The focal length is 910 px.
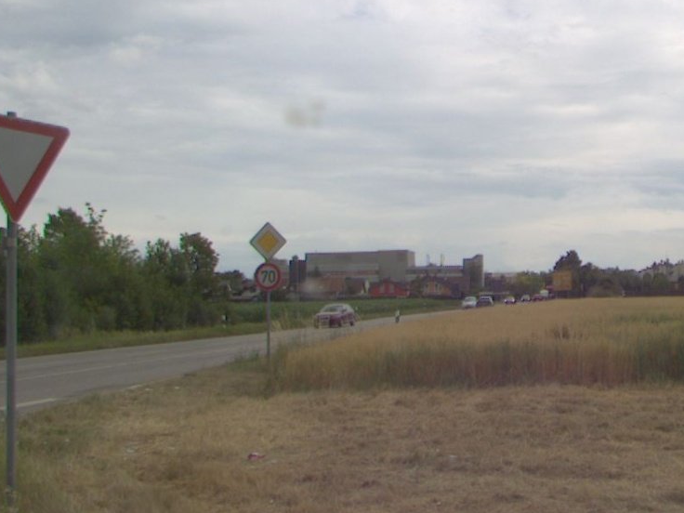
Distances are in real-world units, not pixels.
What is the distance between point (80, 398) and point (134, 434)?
3.68 metres

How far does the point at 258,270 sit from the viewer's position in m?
20.4

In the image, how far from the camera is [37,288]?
4756 cm

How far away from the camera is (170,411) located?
1285cm

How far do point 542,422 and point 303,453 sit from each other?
3.34m

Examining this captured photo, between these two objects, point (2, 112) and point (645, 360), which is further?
point (645, 360)

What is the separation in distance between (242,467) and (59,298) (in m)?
43.4

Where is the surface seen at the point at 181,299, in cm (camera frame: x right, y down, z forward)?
(-1005, 279, 6272)

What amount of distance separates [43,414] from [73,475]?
4.30 meters

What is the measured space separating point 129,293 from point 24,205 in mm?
49966

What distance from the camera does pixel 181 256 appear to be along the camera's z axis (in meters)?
65.6

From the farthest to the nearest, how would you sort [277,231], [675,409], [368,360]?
[277,231]
[368,360]
[675,409]

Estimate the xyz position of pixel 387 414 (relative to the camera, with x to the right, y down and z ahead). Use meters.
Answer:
(0.62, 2.03, 12.29)

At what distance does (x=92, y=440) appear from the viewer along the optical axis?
10160 millimetres

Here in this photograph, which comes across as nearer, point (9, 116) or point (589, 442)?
point (9, 116)

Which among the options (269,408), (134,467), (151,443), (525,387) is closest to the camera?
(134,467)

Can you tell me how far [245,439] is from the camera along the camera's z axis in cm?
1006

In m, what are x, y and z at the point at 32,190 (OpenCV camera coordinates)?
(-2.18, -0.45, 7.26)

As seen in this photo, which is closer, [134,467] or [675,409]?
[134,467]

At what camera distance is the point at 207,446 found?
9.68 metres

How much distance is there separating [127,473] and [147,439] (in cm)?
232

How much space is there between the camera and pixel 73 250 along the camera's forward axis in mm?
54749

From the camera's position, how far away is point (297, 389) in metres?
16.0
